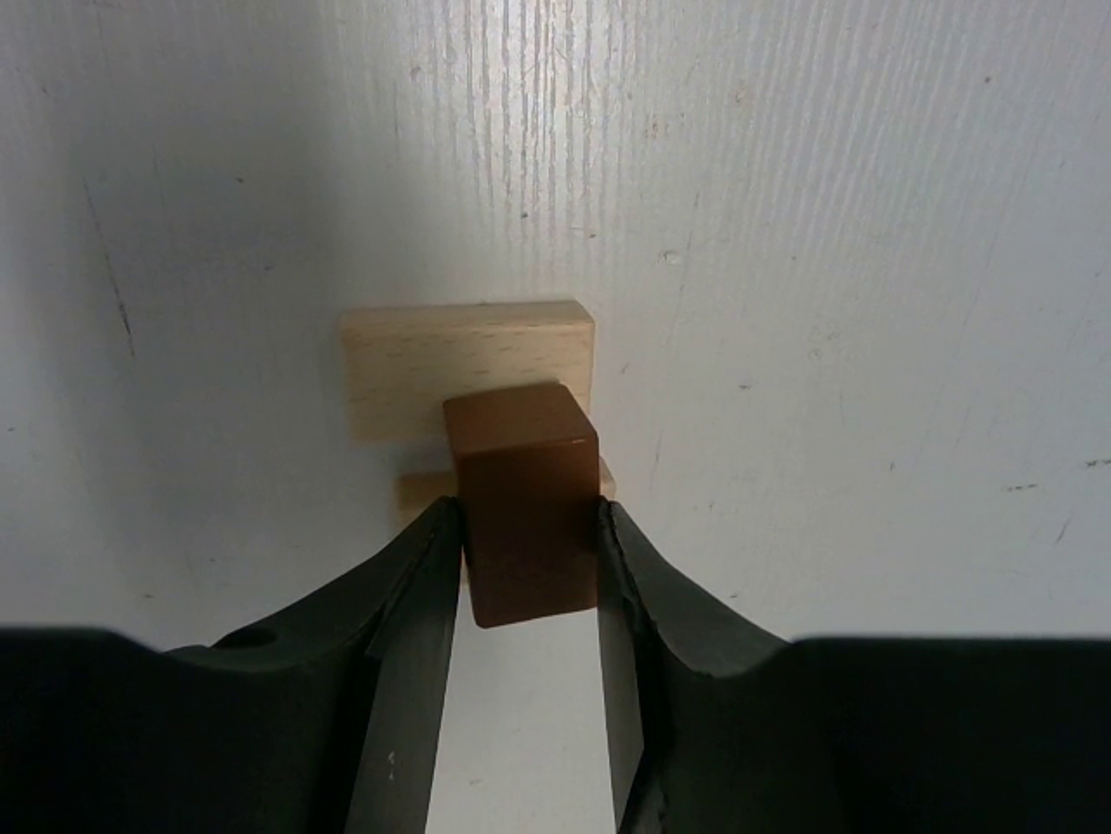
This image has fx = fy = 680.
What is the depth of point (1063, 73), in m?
0.171
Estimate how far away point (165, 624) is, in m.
0.191
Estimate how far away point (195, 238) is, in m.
0.145
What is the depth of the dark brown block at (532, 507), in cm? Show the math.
Actual size ≈ 5.3 cm
Endpoints: (515, 388), (549, 615)
Apparent size = √((549 - 515)² + (615 - 388)²) = 230 px
Distance = focal length × actual size / apparent size = 680 × 5.3 / 230 = 15.7 cm
